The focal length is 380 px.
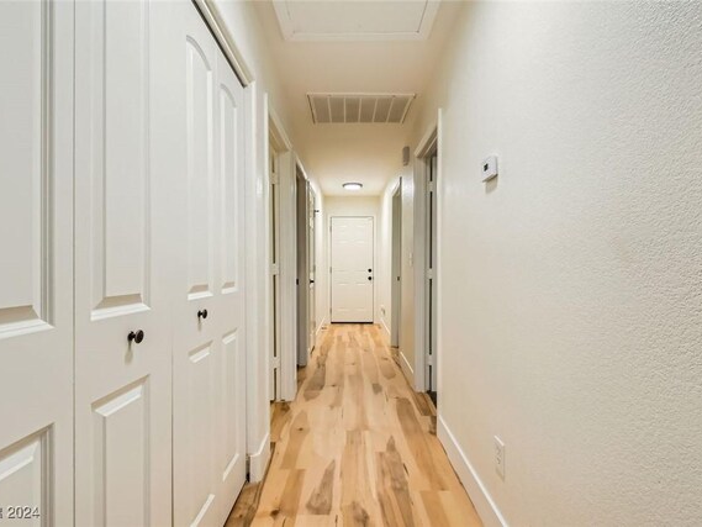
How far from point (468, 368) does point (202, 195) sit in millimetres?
1380

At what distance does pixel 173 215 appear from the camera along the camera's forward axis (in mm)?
1114

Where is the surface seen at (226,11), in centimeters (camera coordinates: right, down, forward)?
(-47, -95, 146)

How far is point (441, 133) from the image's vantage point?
228cm

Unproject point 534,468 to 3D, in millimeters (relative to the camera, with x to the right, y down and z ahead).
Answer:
(554, 616, 1133)

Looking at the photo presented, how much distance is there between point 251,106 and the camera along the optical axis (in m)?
1.81

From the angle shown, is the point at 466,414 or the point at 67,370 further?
the point at 466,414

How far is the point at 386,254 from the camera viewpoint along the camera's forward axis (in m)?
5.91

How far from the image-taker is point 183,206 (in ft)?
3.85

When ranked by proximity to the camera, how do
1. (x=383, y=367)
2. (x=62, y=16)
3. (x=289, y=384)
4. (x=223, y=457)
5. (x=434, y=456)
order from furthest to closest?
(x=383, y=367) > (x=289, y=384) > (x=434, y=456) > (x=223, y=457) > (x=62, y=16)

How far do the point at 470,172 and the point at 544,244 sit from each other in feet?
2.54

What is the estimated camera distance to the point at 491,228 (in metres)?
1.52

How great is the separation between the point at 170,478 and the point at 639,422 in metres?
1.17

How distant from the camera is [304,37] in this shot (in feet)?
6.90

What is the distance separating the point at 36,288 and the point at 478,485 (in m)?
1.68

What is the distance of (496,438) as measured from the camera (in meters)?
1.43

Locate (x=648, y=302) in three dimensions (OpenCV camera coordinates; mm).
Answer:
(557, 74, 697)

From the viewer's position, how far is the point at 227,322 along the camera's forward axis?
5.16ft

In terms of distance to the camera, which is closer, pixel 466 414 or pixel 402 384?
pixel 466 414

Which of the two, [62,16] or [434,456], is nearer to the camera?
[62,16]

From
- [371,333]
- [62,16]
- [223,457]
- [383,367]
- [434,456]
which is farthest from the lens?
[371,333]

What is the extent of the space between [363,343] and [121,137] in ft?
15.0

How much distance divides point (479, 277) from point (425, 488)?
1.04 m
